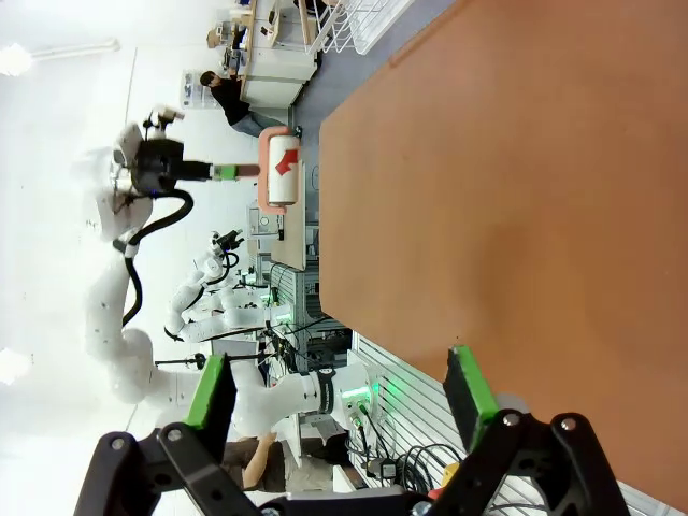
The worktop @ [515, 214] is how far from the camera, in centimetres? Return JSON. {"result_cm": 43.9}
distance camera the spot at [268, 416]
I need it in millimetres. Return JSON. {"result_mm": 947}
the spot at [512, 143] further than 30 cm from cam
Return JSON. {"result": true}
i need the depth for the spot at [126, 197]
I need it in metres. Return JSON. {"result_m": 0.627}
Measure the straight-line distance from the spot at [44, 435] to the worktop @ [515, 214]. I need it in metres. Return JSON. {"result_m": 5.627}
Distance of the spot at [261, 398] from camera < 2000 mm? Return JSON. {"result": true}
